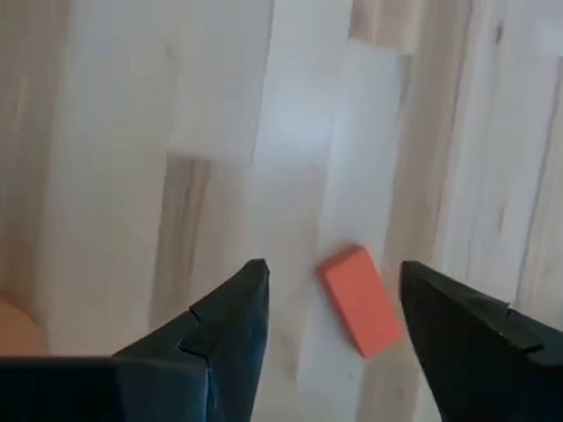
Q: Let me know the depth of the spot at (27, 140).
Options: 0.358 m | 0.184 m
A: 0.184 m
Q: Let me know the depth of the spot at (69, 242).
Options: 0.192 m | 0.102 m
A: 0.192 m
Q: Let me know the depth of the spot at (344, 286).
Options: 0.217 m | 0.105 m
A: 0.217 m
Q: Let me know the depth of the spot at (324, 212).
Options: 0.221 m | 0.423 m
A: 0.221 m
